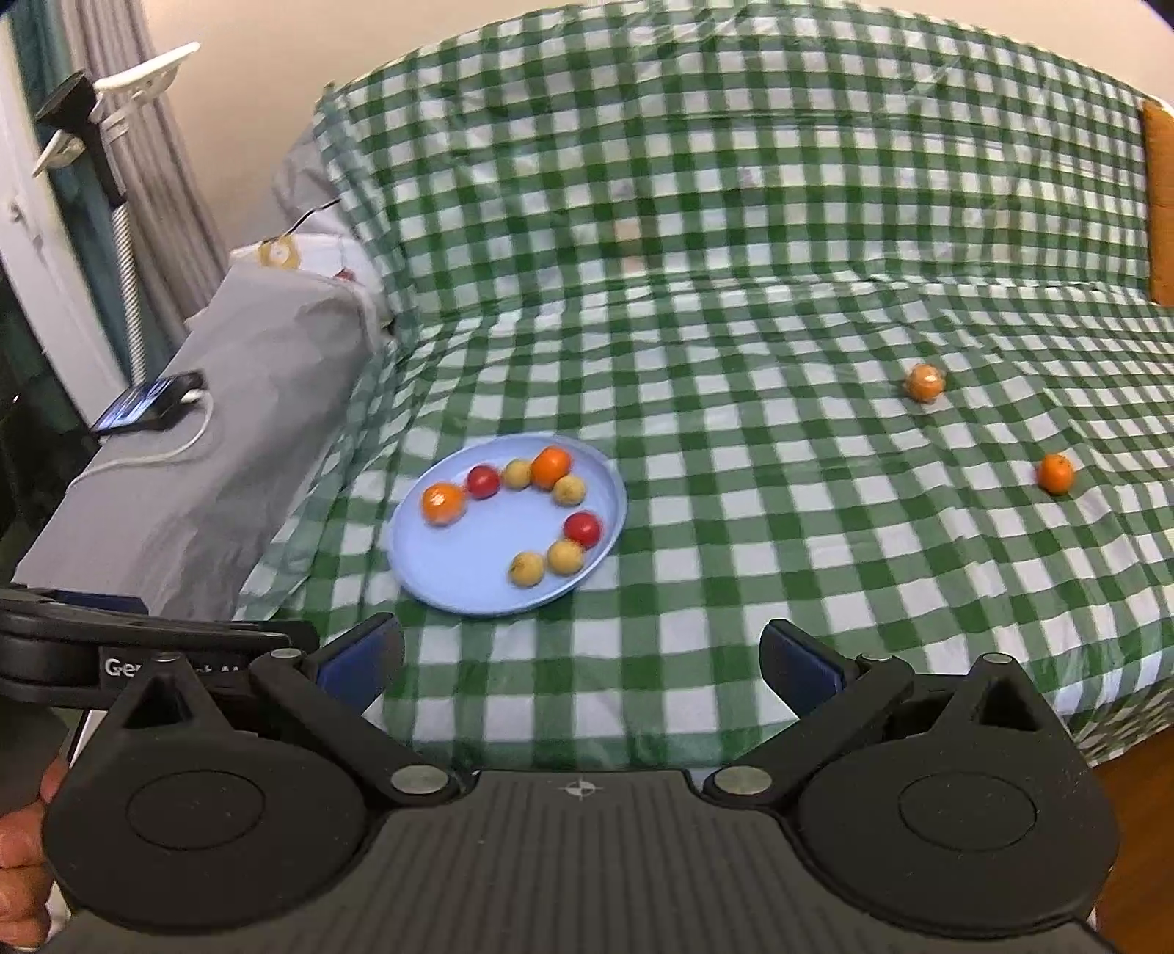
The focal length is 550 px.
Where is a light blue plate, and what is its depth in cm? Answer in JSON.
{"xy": [456, 566], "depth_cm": 43.4}
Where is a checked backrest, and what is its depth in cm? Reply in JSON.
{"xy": [734, 162], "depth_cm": 63.1}
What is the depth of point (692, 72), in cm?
56.4
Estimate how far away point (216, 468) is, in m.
0.406
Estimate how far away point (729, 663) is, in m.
0.342
